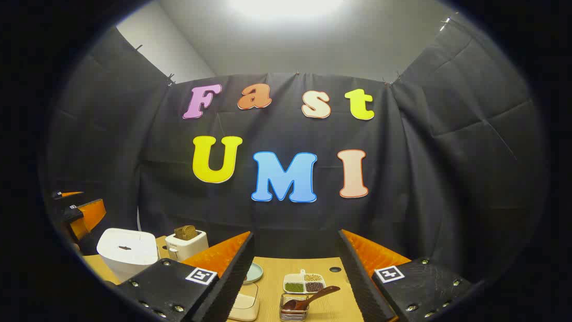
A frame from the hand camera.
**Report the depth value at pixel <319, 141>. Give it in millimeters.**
926

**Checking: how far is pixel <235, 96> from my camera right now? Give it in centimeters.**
103.4

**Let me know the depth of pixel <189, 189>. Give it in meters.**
0.886

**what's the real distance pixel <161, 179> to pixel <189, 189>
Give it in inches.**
10.4

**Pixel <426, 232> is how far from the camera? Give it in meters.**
0.493

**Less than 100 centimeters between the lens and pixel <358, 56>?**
No.

